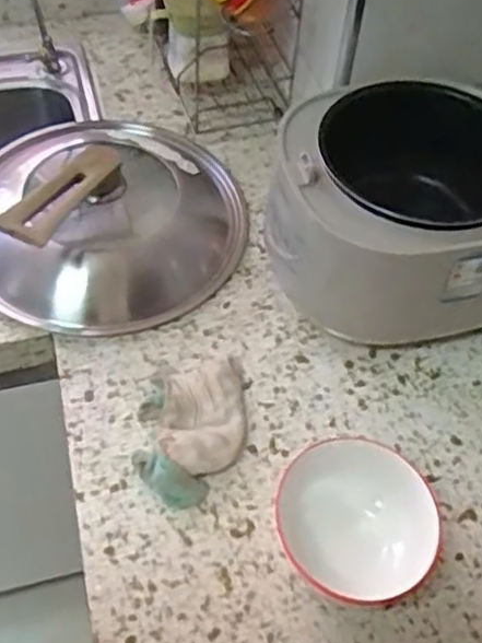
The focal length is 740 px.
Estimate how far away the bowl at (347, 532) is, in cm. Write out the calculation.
Opposite edges: (274, 518), (441, 519)
Physical size ≈ 13.6 cm
Size in pixels = sqrt((441 - 274)^2 + (519 - 518)^2) = 167 px
Depth = focal length * physical size / size in pixels = 740 * 13.6 / 167 = 60.3 cm
